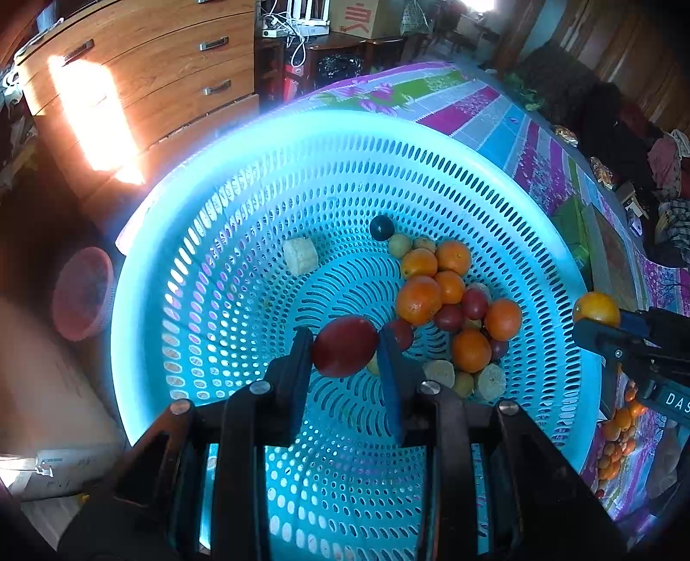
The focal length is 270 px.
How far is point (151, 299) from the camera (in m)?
0.097
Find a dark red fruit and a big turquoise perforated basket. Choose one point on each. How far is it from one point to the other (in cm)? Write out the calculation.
Dark red fruit: pixel (345, 345), depth ≈ 11.1 cm
Big turquoise perforated basket: pixel (556, 268), depth ≈ 19.4 cm
Gap in the image plane ≈ 21.1 cm
Depth gap = 19.4 - 11.1 = 8.3 cm
Distance = √(gap in the image plane² + depth gap²) = √(21.1² + 8.3²) = 22.7 cm
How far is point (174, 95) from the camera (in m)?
0.568
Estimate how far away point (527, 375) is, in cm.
19.1
